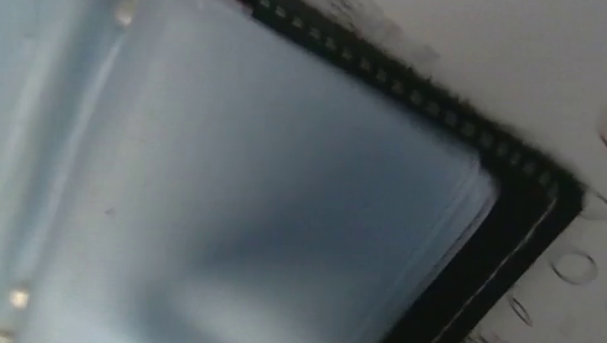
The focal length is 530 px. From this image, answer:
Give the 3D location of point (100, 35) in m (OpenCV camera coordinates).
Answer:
(-0.038, -0.026, 0.098)

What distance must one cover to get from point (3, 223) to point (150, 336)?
44mm

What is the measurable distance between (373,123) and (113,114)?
5.1 centimetres

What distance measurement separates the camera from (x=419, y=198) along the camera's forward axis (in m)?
0.09

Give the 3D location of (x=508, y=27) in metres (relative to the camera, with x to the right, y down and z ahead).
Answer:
(0.030, -0.021, 0.081)

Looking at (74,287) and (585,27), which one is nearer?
(585,27)

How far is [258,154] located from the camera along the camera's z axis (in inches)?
3.79

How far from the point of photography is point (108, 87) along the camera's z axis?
0.10m

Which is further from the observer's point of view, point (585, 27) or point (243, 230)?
point (243, 230)

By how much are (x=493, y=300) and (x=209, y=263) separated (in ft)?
0.17

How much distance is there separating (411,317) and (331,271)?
1.7 cm

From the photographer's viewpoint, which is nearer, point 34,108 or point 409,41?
point 409,41

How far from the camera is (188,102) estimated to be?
97mm

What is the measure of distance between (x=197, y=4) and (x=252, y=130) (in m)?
0.02

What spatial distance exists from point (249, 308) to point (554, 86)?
0.220 feet

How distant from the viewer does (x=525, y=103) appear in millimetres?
83

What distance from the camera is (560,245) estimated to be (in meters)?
0.09

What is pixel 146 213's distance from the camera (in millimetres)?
107

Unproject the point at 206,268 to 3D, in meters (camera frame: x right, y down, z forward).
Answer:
(-0.020, 0.020, 0.106)

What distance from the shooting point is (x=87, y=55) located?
3.95 inches

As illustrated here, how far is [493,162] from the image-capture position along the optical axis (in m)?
0.09
